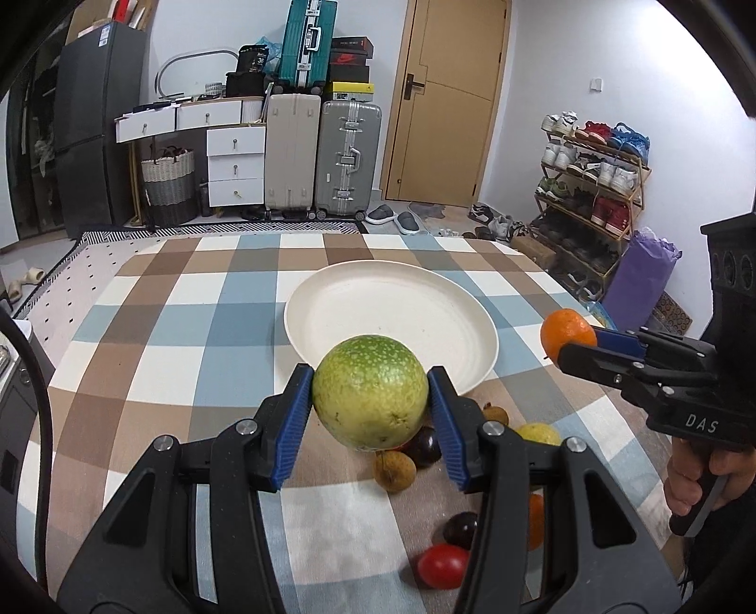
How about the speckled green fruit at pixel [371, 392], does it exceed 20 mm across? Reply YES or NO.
YES
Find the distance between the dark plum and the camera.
115 mm
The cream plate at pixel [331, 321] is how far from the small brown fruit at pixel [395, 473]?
163 mm
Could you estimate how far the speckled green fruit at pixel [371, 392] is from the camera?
95 mm
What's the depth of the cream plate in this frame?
277 mm
